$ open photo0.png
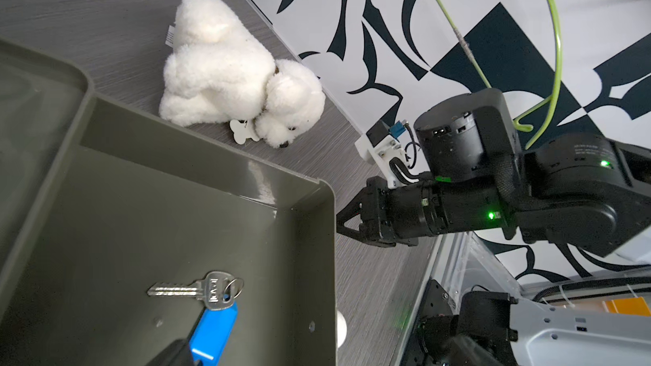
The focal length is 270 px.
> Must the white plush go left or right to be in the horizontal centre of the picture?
right
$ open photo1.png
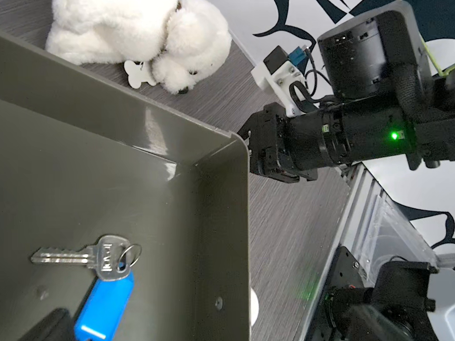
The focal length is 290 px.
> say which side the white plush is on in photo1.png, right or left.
left
